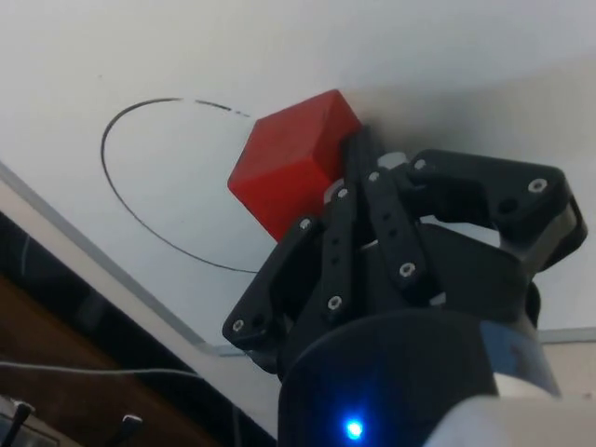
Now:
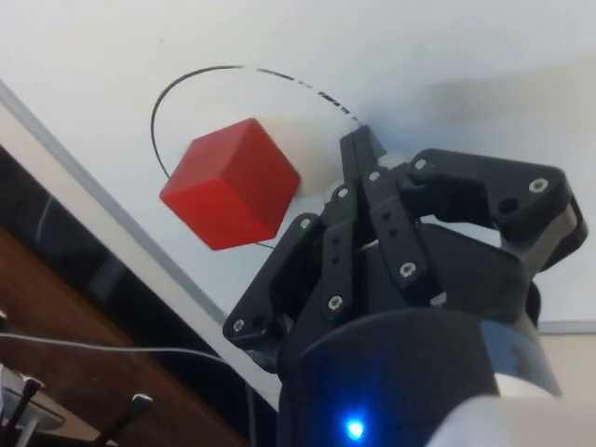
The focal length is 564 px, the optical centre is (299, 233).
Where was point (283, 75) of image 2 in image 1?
[221, 106]
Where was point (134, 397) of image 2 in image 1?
[124, 418]
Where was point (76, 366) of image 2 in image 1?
[64, 390]
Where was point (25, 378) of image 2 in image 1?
[16, 403]
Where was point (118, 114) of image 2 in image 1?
[69, 148]
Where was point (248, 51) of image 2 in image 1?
[185, 85]
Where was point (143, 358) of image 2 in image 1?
[129, 381]
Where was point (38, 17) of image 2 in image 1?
out of view
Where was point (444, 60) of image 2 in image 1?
[374, 90]
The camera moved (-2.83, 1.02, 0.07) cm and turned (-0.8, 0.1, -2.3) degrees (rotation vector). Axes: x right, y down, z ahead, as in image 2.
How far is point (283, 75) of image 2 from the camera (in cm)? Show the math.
Match in image 1: (221, 106)
Lens distortion: small
Without the rotation = (221, 106) rotated by (0.8, -0.1, 2.3) degrees = (225, 95)
Disparity in x = 225 - 283 = -58 px
Pixels from centre = 225 - 299 = -74 px
Depth = (focal length · move right - pixels from centre · move ahead) / disparity = (564 · (-2.83) - (-74) · 0.07) / (-58) = (-1596.12 - (-5.18)) / (-58) = -1590.94 / (-58) = 27.4 cm
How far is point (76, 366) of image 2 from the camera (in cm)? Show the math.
Match in image 1: (64, 390)
Lens distortion: small
Without the rotation = (64, 390) rotated by (0.8, -0.1, 2.3) degrees = (58, 372)
Disparity in x = 58 - 76 = -18 px
Pixels from centre = 58 - 299 = -241 px
Depth = (focal length · move right - pixels from centre · move ahead) / disparity = (564 · (-2.83) - (-241) · 0.07) / (-18) = (-1596.12 - (-16.87)) / (-18) = -1579.25 / (-18) = 87.7 cm
